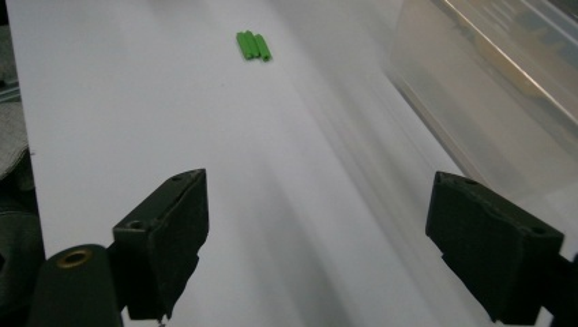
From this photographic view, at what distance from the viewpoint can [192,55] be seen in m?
0.231

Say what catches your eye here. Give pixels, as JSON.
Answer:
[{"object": "clear plastic drawer", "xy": [498, 75]}]

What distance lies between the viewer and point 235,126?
0.654 ft

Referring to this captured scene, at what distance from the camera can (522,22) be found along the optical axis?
200mm

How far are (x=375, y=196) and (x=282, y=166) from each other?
0.191 feet

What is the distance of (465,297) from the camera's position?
0.492 ft

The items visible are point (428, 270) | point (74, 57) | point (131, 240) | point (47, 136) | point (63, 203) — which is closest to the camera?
point (131, 240)

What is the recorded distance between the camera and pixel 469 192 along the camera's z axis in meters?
0.079

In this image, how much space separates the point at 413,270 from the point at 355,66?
144 mm

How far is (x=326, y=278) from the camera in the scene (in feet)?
0.510

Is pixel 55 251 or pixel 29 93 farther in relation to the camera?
pixel 29 93

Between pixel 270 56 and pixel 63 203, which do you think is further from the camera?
pixel 270 56

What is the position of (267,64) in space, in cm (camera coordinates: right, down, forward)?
(-1.6, -7.4, 22.3)

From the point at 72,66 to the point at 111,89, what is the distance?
45 millimetres

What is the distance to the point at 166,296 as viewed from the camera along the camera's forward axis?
0.221 feet

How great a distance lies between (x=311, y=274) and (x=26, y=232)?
0.243m

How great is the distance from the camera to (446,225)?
8.6cm

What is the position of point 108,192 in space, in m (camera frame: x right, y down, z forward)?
(-0.111, 0.018, 0.182)
